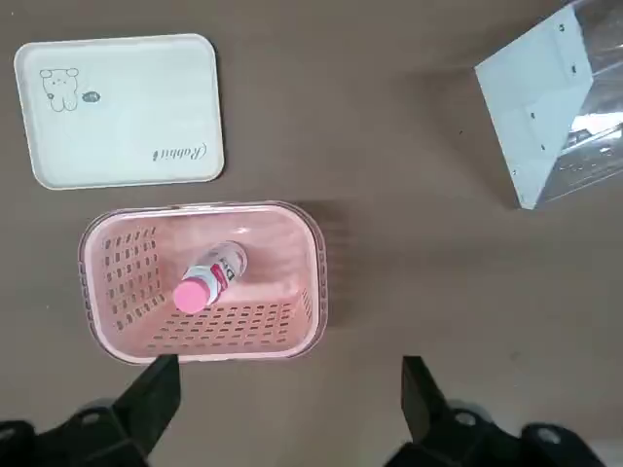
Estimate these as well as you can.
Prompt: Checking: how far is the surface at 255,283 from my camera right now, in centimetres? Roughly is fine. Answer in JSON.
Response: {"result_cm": 64}

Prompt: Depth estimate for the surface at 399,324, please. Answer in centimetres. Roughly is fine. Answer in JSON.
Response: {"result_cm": 65}

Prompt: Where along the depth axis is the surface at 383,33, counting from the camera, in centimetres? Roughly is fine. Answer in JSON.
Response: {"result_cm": 57}

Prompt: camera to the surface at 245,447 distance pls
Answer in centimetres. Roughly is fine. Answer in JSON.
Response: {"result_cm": 69}

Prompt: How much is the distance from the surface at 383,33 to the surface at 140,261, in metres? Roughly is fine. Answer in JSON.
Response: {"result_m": 0.50}

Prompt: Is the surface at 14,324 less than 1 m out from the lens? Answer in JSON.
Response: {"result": true}

